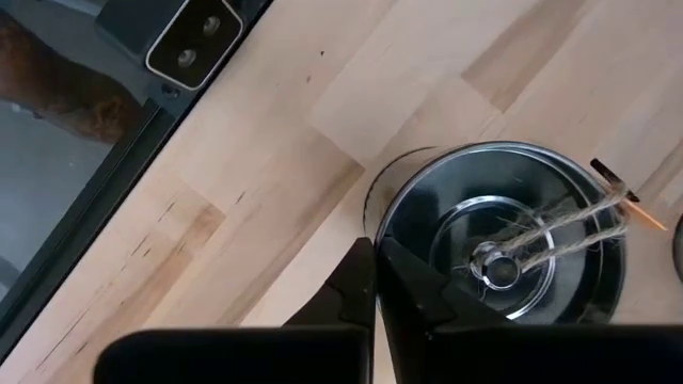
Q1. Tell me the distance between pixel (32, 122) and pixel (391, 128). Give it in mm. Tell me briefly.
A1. The distance of pixel (32, 122) from pixel (391, 128) is about 158 mm.

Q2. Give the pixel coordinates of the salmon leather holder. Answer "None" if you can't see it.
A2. None

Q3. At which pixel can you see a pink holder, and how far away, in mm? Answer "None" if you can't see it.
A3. None

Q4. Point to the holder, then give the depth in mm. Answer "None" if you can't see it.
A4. (523, 245), 121 mm

